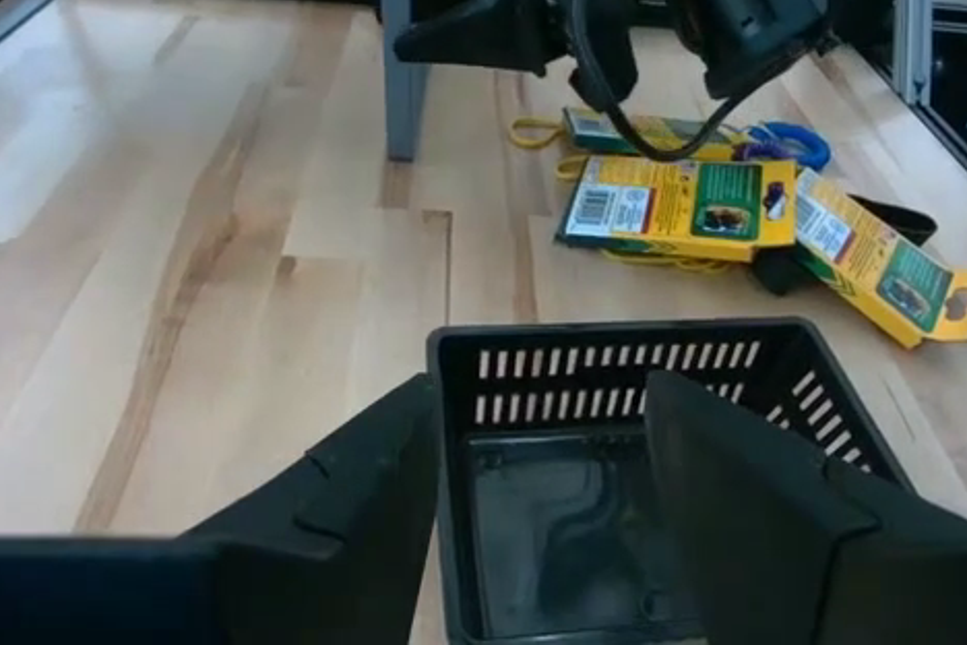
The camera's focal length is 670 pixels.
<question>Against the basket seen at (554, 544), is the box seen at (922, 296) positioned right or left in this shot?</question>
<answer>right</answer>
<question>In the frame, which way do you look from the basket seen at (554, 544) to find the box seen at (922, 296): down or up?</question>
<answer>up</answer>
